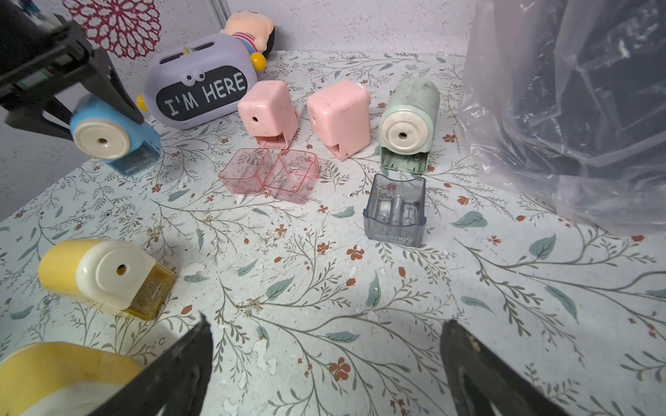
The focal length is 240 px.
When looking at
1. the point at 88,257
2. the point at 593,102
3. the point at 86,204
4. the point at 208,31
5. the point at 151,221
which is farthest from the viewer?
the point at 208,31

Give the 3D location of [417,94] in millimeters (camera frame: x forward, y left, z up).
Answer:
(240, -84, 107)

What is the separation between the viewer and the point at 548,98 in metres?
0.185

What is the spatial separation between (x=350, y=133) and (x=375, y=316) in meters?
0.202

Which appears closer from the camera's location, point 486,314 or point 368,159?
point 486,314

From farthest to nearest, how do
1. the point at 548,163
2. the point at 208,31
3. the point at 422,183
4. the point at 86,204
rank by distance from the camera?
the point at 208,31 → the point at 86,204 → the point at 422,183 → the point at 548,163

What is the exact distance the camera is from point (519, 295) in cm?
20.7

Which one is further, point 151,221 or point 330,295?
point 151,221

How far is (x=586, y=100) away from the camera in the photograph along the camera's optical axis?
0.545ft

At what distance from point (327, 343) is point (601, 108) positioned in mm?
254

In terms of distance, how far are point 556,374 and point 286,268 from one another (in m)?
0.227

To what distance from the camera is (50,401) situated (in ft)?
0.449

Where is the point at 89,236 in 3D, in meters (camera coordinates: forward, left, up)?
(0.331, 0.343, -0.038)

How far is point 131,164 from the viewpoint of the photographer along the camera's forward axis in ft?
1.014

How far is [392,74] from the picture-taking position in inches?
17.86

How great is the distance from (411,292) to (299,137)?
0.899ft

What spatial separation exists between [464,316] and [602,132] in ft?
0.515

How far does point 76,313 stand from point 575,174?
1.649 ft

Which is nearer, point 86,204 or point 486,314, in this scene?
point 486,314

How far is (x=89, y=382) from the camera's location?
0.156 metres

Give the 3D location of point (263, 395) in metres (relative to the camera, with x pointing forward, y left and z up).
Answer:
(0.193, 0.056, -0.139)

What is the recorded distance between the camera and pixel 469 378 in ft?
0.262

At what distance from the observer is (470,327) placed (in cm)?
19.9
